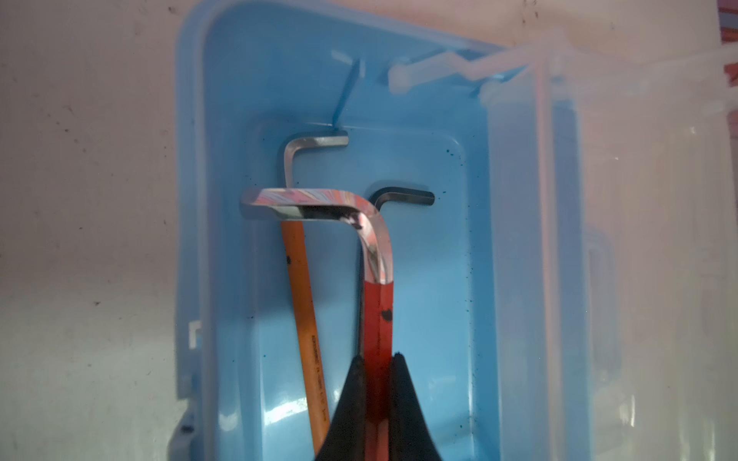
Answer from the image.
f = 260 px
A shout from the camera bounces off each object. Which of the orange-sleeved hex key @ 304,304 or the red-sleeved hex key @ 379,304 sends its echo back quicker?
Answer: the red-sleeved hex key
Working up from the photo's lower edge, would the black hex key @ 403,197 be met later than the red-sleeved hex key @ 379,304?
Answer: yes
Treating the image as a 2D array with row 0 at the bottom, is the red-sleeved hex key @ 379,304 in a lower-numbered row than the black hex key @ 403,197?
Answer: yes
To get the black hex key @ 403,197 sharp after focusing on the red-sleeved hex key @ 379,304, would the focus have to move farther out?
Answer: yes
